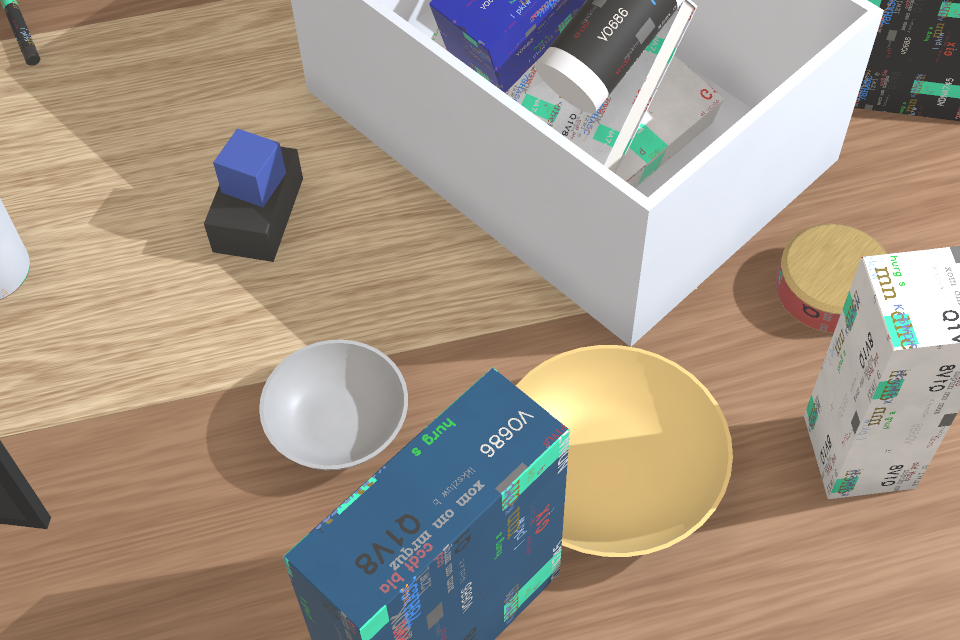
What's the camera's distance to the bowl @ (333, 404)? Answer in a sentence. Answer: The distance from the camera to the bowl @ (333, 404) is 1.027 m.
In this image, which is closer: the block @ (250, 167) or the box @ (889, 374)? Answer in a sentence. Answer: Of the box @ (889, 374) and the block @ (250, 167), the one nearer the lens is the box.
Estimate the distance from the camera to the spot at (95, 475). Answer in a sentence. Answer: The distance from the camera to the spot at (95, 475) comes out to 1.003 m.
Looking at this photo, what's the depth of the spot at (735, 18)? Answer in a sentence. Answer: Seen from the camera, the spot at (735, 18) lies at a depth of 1.122 m.
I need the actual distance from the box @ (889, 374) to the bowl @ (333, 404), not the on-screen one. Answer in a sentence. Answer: The Euclidean distance from the box @ (889, 374) to the bowl @ (333, 404) measures 0.408 m.
